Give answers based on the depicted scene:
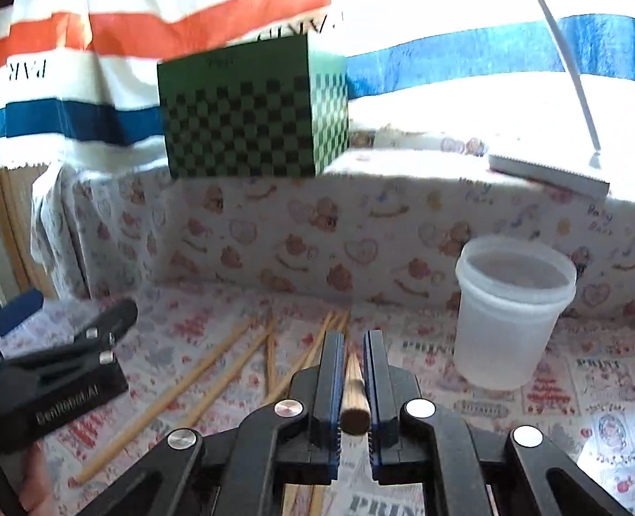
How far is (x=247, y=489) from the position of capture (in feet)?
0.178

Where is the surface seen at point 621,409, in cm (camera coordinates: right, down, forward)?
(25.1, 13.3, 18.7)

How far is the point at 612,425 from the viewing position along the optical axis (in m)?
0.178

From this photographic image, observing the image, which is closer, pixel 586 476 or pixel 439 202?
pixel 586 476

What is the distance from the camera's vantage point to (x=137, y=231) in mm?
450

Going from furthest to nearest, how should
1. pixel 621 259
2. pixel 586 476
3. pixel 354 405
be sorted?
pixel 621 259
pixel 354 405
pixel 586 476

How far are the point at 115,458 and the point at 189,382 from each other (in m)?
0.100

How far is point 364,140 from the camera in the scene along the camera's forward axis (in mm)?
407

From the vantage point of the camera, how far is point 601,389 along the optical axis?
21.4 cm

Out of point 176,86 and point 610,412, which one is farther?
point 176,86

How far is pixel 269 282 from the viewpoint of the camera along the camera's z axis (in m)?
0.408

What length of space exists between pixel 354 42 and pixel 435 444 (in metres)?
0.438

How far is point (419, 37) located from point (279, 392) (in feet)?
1.315

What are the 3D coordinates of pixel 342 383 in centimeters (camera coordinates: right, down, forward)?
(0.6, 3.6, 9.4)

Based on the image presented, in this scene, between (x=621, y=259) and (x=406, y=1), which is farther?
(x=406, y=1)

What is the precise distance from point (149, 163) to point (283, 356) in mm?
327

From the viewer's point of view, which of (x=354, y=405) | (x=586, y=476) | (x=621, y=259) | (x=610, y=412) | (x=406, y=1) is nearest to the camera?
(x=586, y=476)

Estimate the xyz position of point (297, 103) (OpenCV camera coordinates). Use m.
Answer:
(-0.019, -0.132, 0.279)

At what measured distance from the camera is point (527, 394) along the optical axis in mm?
233

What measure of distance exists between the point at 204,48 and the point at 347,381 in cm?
41.9

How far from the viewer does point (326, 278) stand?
0.381 meters

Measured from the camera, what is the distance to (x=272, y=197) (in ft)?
1.162

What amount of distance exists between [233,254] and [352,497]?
11.69 inches
